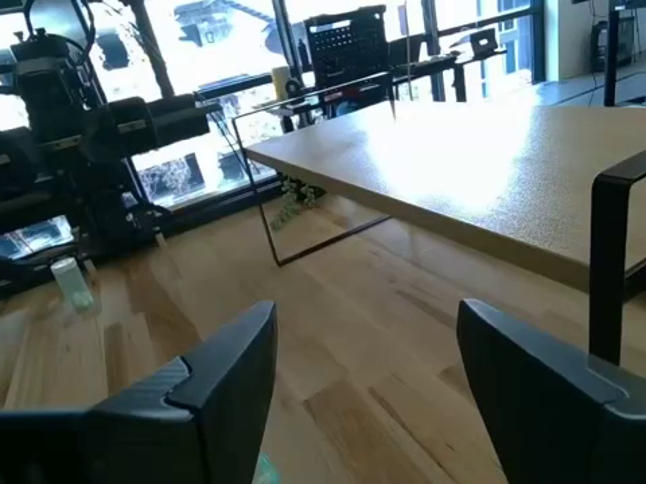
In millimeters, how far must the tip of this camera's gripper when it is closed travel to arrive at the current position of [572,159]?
193

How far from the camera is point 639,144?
235 millimetres

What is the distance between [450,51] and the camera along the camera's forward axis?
2860 mm

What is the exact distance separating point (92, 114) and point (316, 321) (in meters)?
0.36

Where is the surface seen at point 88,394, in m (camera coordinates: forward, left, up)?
(0.386, 0.206, -0.134)

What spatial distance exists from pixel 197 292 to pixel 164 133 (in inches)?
26.66

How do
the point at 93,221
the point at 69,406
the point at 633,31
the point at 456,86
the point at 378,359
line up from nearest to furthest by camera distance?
the point at 378,359 → the point at 69,406 → the point at 93,221 → the point at 456,86 → the point at 633,31

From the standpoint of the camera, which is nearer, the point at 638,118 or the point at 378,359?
the point at 638,118

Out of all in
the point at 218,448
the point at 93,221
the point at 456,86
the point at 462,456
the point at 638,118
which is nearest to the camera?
the point at 218,448

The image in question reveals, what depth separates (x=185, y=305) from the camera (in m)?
0.49

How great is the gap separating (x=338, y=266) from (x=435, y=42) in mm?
3130

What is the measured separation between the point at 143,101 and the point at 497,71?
4360 mm

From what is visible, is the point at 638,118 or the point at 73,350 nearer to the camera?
the point at 638,118

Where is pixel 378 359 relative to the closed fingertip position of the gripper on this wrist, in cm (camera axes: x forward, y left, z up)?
(23.5, -3.1, -7.4)

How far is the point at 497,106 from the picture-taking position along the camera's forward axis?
394mm

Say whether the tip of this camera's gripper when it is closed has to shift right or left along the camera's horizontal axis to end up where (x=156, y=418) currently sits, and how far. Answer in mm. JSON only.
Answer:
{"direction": "left", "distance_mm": 32}

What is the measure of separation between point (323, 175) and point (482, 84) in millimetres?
4186

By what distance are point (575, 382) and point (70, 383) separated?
450 mm

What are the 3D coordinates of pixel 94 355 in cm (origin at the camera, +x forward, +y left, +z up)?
(44.0, 22.8, -11.4)

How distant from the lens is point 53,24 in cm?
54.9

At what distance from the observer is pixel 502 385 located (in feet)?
0.27

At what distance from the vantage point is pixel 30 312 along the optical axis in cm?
56.6

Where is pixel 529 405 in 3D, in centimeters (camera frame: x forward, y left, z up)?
(7.5, -3.6, -2.8)

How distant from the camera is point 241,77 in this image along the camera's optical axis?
3357 millimetres

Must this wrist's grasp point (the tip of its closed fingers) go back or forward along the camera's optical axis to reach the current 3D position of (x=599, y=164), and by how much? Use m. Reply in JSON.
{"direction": "forward", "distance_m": 0.114}

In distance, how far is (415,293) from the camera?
416mm

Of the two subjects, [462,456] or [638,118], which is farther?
[638,118]
